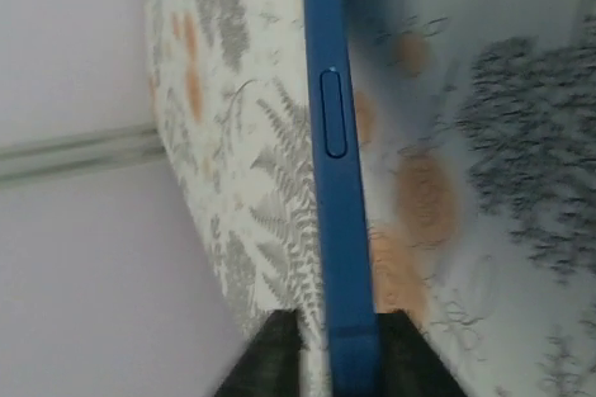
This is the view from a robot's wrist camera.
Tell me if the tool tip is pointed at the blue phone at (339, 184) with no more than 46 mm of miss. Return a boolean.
true

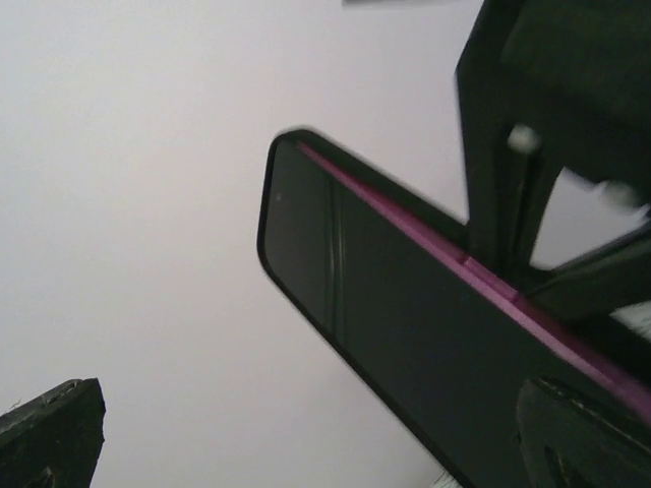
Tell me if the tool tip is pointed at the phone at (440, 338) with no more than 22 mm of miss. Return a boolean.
false

